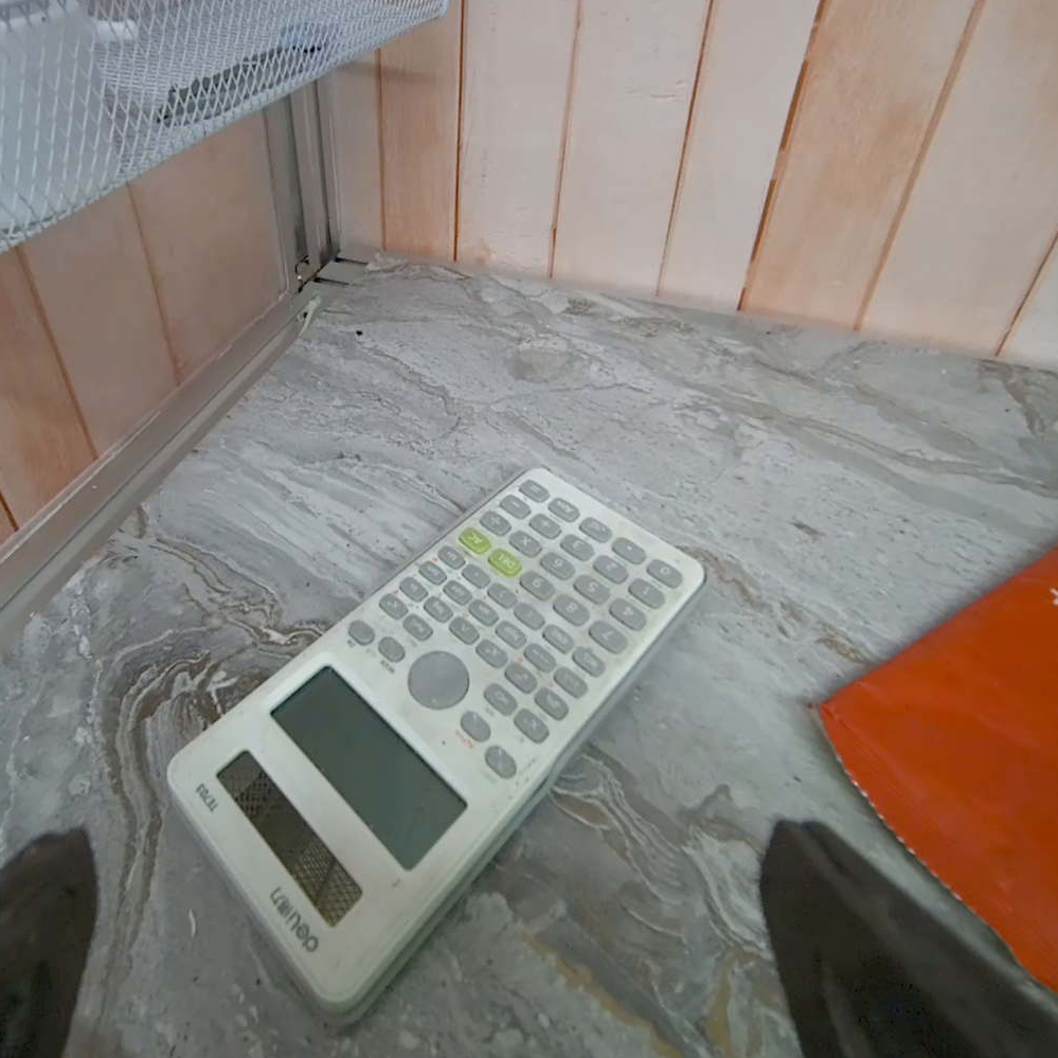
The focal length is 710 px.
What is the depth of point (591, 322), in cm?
38.0
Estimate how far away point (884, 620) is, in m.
0.24
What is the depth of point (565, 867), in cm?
18.2
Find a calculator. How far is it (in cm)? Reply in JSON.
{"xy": [365, 779], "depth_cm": 18.6}
